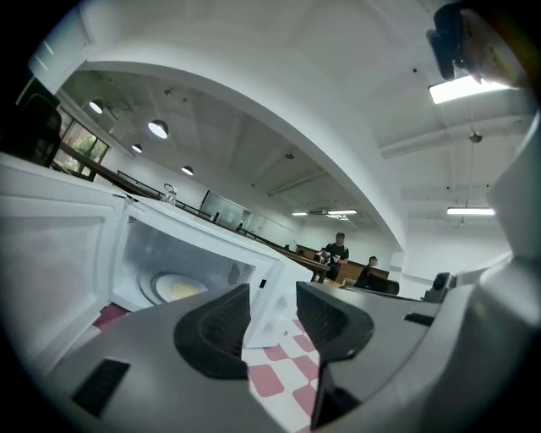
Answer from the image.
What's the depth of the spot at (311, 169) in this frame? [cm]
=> 355.1 cm
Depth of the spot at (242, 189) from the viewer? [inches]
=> 225.5 in
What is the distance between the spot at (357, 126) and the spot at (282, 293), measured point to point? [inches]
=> 105.6 in
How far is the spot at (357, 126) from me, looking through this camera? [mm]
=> 1661 mm
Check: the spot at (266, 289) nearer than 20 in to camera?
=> Yes
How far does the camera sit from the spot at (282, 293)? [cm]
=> 26.6 cm
